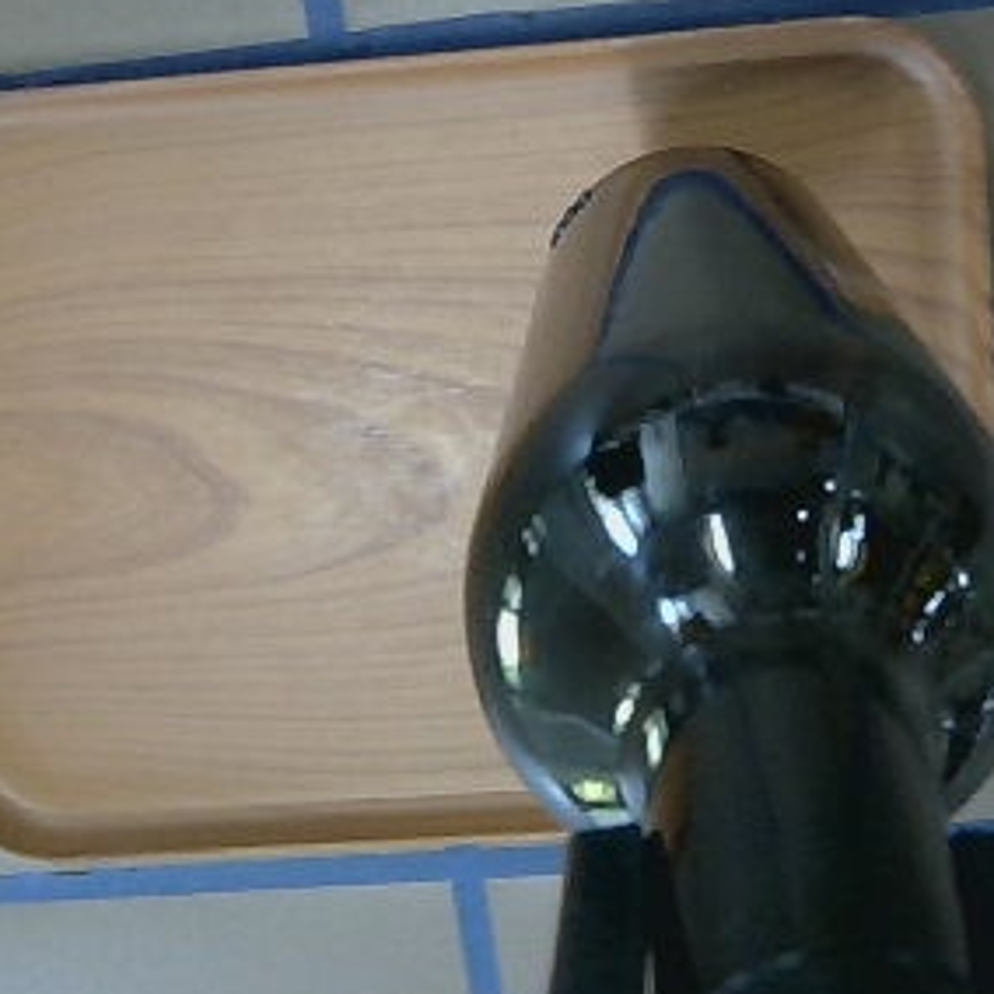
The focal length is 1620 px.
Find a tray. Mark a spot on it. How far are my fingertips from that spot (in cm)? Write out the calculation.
Where the fingertips would meet: pixel (803, 934), depth: about 16.0 cm
Tray: pixel (173, 337), depth: about 43.7 cm
Forward = object depth - fingertip depth = 43.7 - 16.0 = 27.7 cm
Right of the fingertips: about -14.8 cm
Down from the fingertips: about -6.2 cm
Total distance = sqrt(forward^2 + right^2 + down^2) = sqrt(27.7^2 + (-14.8)^2 + (-6.2)^2) = 32.0 cm
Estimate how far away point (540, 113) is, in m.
0.415
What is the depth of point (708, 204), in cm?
28.9
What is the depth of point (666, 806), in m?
0.158
